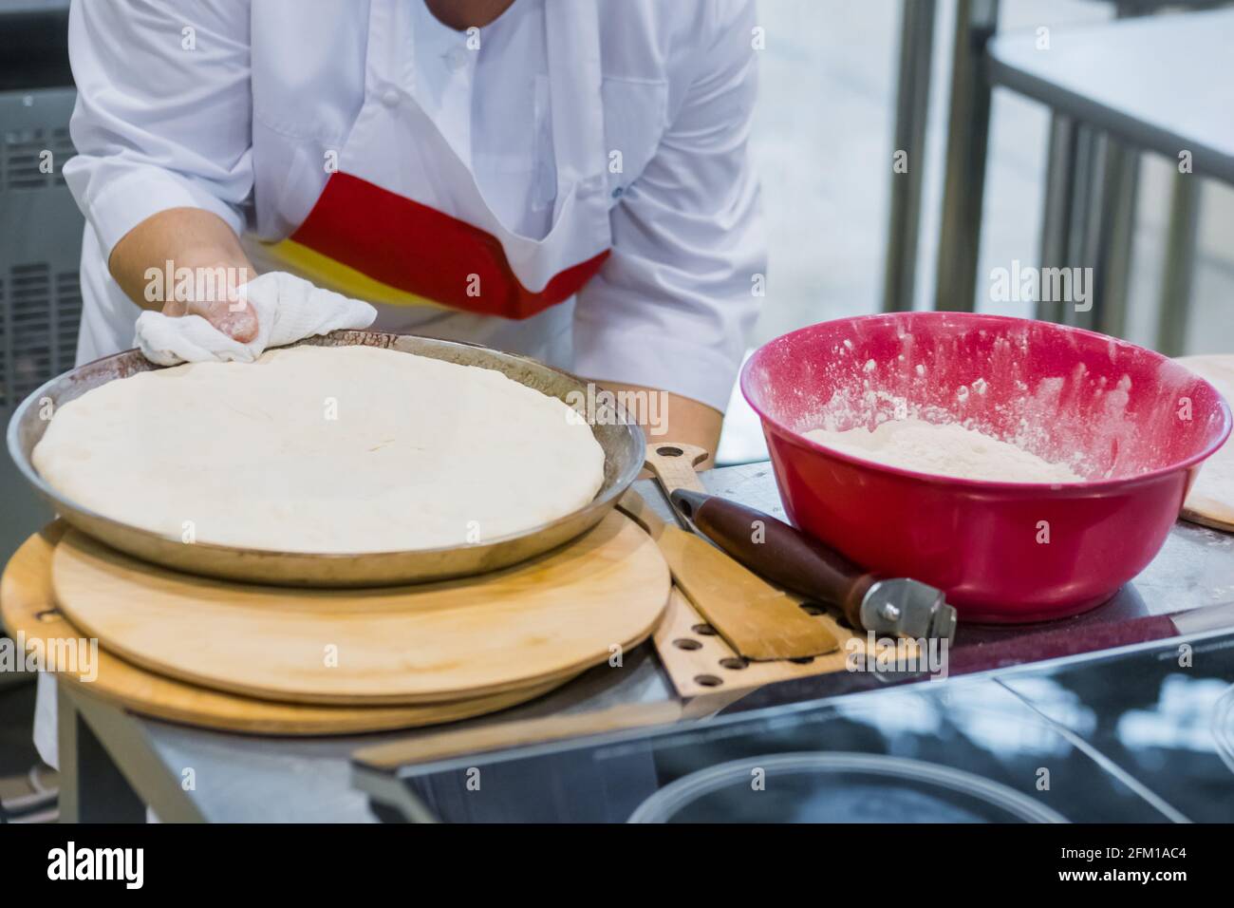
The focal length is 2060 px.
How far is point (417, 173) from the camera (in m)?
1.493
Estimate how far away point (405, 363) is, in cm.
133.0
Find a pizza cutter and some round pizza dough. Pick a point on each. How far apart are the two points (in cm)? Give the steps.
Pizza cutter: at (819, 570), depth ≈ 112.6 cm
Round pizza dough: at (325, 455), depth ≈ 119.9 cm
Difference across the image ≈ 28.8 cm
Depth difference = 119.9 - 112.6 = 7.3 cm
Distance = sqrt(difference across the image^2 + depth difference^2) = sqrt(28.8^2 + 7.3^2) = 29.7 cm
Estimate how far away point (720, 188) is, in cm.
166.1
